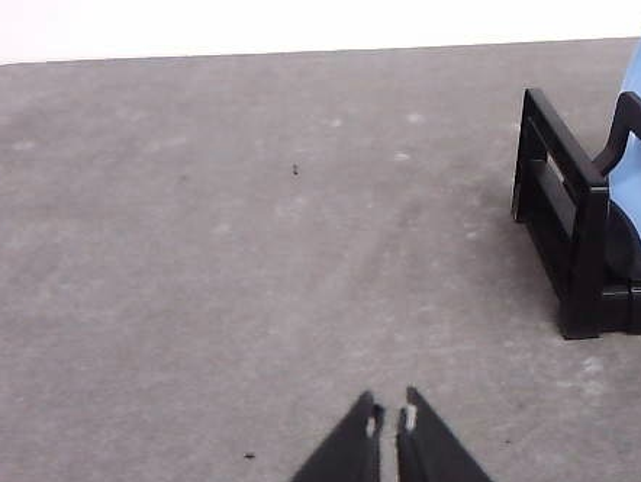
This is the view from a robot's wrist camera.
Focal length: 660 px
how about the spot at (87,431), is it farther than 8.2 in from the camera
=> Yep
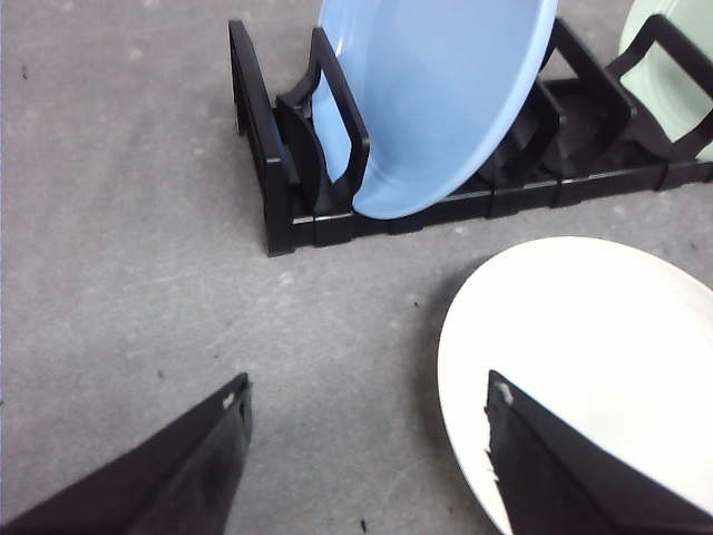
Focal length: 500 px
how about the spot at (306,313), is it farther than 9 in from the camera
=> Yep
